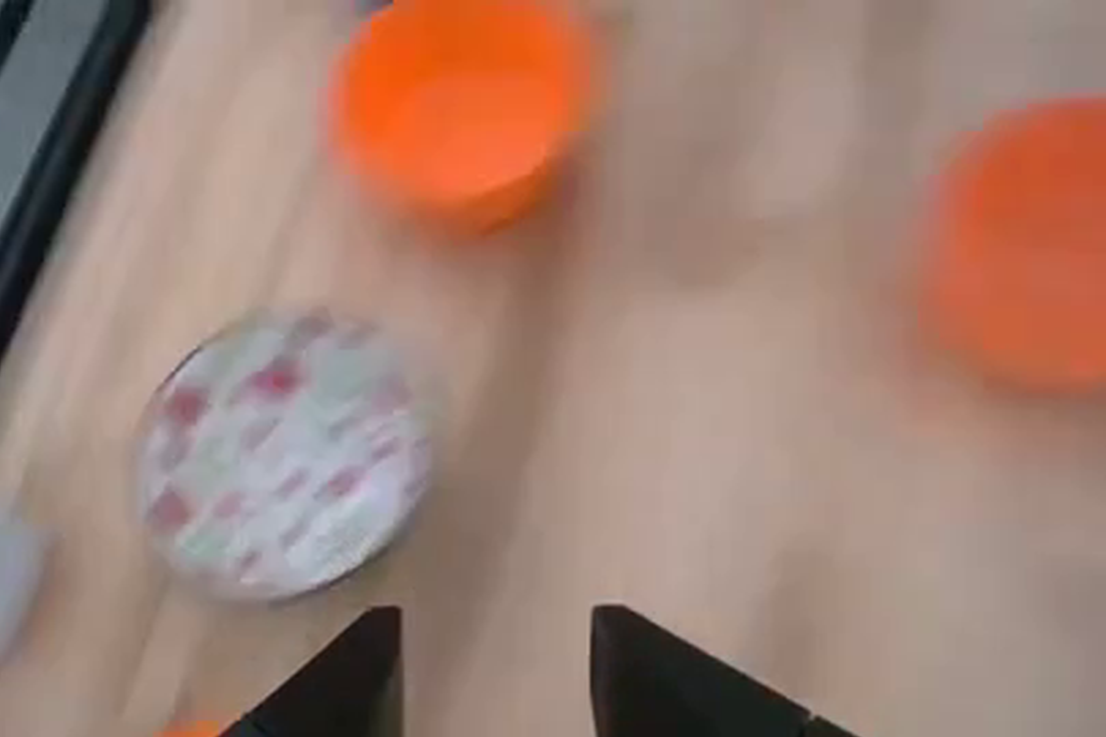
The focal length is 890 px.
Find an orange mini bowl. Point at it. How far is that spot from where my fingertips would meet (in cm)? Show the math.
Where the fingertips would meet: at (504, 654), depth ≈ 11.0 cm
Orange mini bowl: at (460, 94), depth ≈ 41.6 cm
Ahead = object depth - fingertip depth = 41.6 - 11.0 = 30.6 cm
Right of the fingertips ≈ 0.8 cm
Down from the fingertips ≈ -21.1 cm
Total distance = √(ahead² + right² + down²) = √(30.6² + 0.8² + (-21.1)²) = 37.2 cm
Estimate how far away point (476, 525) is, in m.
0.377
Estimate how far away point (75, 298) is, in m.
0.441
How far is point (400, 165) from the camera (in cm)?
40.8
